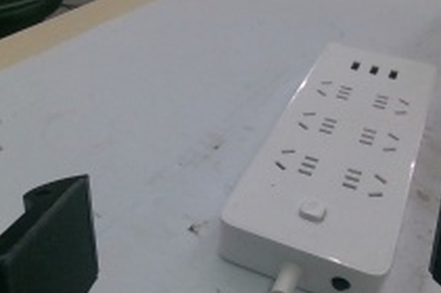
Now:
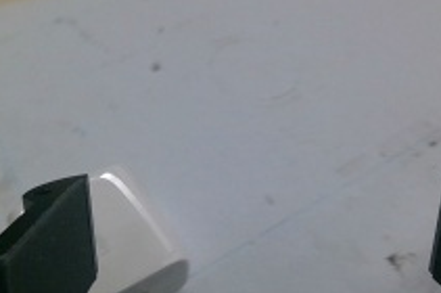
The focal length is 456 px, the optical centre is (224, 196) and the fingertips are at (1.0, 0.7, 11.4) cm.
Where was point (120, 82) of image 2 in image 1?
out of view
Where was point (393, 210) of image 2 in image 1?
[190, 197]
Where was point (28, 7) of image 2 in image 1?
out of view
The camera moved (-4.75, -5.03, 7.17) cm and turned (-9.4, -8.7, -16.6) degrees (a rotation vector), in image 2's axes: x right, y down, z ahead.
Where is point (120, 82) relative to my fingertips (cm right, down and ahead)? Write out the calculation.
Same point in image 1: out of view, so can't triangulate
Depth by eye ≈ 23.6 cm
Right of the camera = (x - centre x) * depth / focal length = (120 - 224) * 23.6 / 456 = -5.4 cm
Down from the camera = (y - centre y) * depth / focal length = (82 - 196) * 23.6 / 456 = -5.9 cm
From the fingertips = (right, down, depth) - fingertips = (-5.4, -5.9, 23.6) - (1.0, 0.7, 11.4) = (-6.4, -6.6, 12.2) cm
Is that point where the fingertips would close? no
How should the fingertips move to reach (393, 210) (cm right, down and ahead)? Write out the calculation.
Same point in image 1: (190, 197)
Lens distortion: small
Without the rotation = (190, 197) rotated by (9.4, 8.7, 16.6) degrees = (271, 123)
Parallax in x = 271 - 393 = -122 px
Pixels from centre = 271 - 224 = 47 px
Depth = (focal length * move right - pixels from centre * move ahead) / parallax = (456 * (-4.75) - 47 * 7.17) / (-122) = (-2166 - 336.99) / (-122) = -2502.99 / (-122) = 20.5 cm
Right of the camera = (x - centre x) * depth / focal length = (393 - 224) * 20.5 / 456 = 7.6 cm
Down from the camera = (y - centre y) * depth / focal length = (210 - 196) * 20.5 / 456 = 0.6 cm
From the fingertips = (right, down, depth) - fingertips = (7.6, 0.6, 20.5) - (1.0, 0.7, 11.4) = (6.6, -0.1, 9.1) cm
Is that point where the fingertips would close? no
